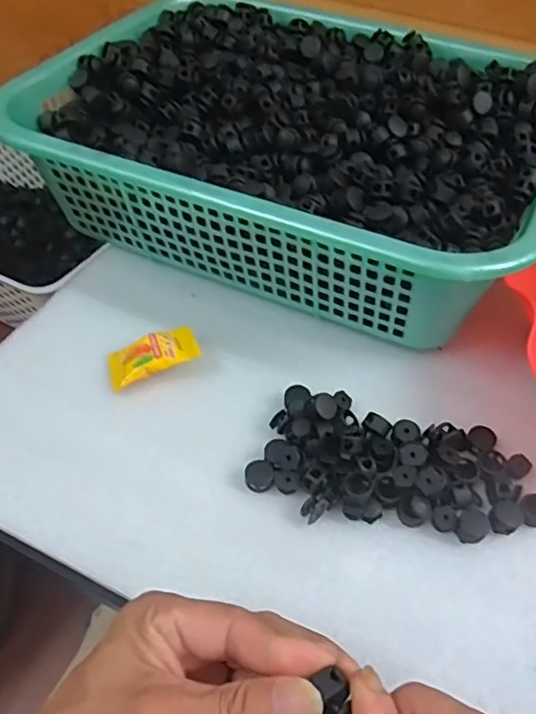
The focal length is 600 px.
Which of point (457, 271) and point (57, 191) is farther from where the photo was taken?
point (57, 191)

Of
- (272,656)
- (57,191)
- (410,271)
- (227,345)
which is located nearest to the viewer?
(272,656)

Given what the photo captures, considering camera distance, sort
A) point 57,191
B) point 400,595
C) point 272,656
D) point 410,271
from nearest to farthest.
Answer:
point 272,656, point 400,595, point 410,271, point 57,191

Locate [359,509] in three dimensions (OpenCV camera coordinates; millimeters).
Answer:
(51, 85, 325)

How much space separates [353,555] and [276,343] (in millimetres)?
161

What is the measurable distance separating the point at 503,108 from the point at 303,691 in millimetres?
425

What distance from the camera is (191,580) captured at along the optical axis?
12.24 inches

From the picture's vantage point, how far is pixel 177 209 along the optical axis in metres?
0.403

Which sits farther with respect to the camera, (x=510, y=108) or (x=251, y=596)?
(x=510, y=108)

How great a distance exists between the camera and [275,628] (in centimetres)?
22.7

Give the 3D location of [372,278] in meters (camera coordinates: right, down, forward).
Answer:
(0.063, -0.047, 0.363)

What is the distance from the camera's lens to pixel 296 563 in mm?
314

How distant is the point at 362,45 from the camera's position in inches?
20.72

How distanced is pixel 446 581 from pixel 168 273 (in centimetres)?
29.2

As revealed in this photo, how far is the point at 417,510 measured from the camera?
1.044 ft

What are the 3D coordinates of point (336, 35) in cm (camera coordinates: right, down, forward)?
(5.9, -27.4, 53.3)

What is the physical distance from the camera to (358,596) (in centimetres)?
30.1

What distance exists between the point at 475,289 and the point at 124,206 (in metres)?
0.246

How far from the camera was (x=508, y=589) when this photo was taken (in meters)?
0.300

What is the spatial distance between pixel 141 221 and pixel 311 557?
265 mm

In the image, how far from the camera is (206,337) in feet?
1.378

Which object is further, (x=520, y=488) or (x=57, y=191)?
(x=57, y=191)

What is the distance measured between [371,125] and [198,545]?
12.70 inches
